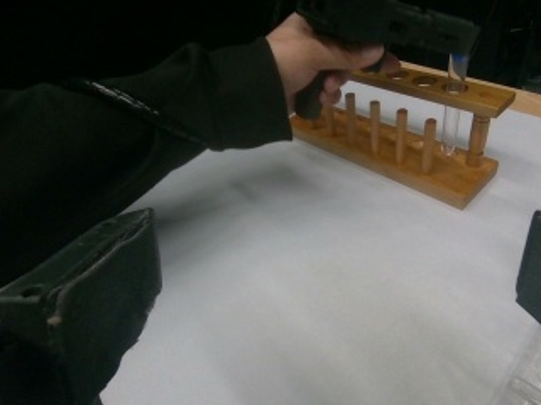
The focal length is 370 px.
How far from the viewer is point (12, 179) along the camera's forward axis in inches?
9.59

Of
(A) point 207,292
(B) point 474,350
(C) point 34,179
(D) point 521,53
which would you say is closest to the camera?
(B) point 474,350

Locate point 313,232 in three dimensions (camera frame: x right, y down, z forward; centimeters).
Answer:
(3.9, 2.7, 32.9)

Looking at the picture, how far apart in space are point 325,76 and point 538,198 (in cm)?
21.8

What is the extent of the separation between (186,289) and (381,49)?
247mm

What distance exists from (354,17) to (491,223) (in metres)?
0.202

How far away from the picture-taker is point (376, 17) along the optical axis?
9.57 inches

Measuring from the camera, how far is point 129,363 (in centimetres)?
26.6

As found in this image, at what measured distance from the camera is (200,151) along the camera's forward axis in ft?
1.001

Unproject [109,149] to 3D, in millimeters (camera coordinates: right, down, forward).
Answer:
(-113, -38, 268)

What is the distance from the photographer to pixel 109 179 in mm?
275

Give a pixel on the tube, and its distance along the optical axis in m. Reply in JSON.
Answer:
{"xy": [452, 108], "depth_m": 0.319}

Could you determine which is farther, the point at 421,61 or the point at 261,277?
the point at 421,61

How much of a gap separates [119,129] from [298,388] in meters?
0.214

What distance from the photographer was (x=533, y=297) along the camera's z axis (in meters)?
0.077

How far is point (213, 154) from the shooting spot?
0.458 metres

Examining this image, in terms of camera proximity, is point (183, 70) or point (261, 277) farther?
point (261, 277)

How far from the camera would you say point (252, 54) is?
282mm
